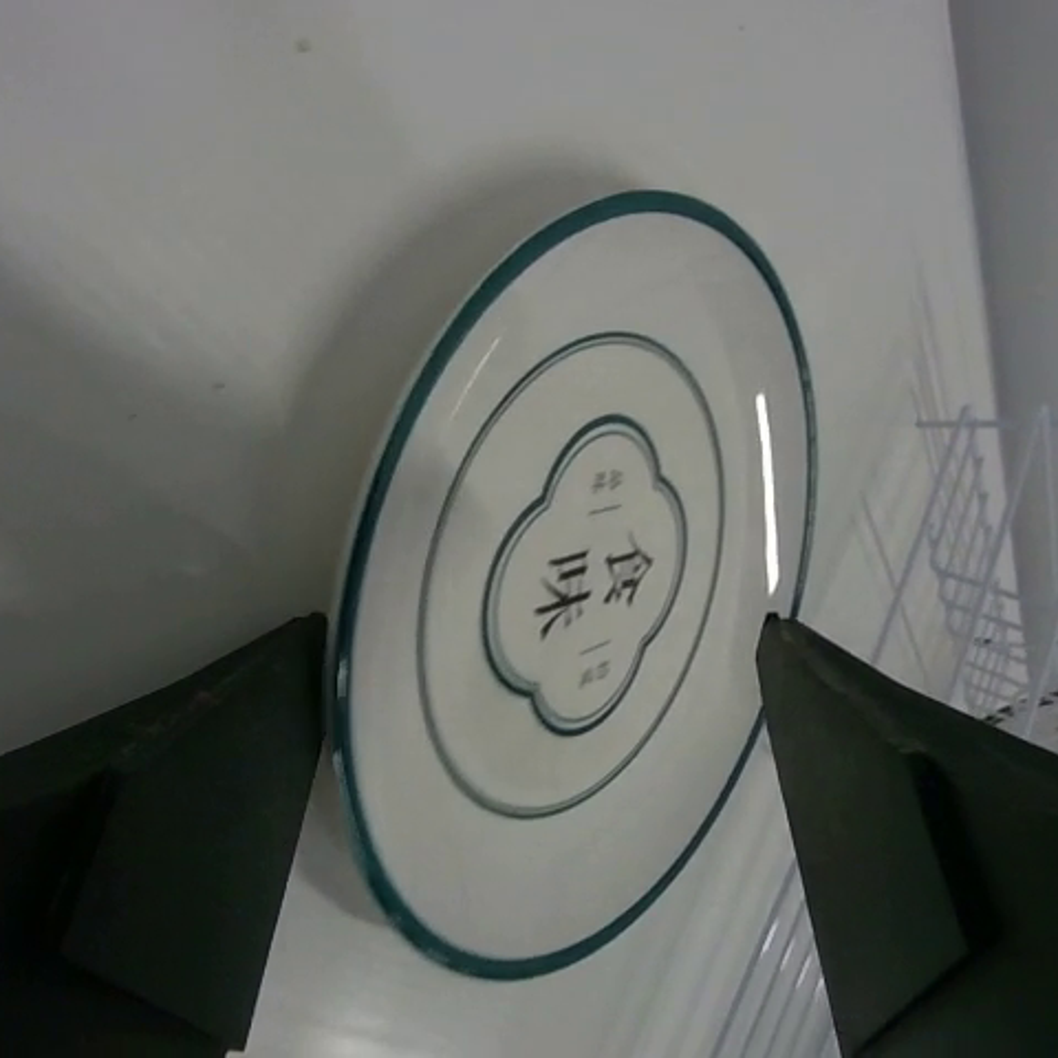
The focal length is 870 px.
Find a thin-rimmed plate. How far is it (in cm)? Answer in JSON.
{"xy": [585, 523], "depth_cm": 20.0}
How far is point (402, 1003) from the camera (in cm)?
18.5
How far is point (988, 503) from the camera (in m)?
0.525
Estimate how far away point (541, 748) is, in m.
0.204
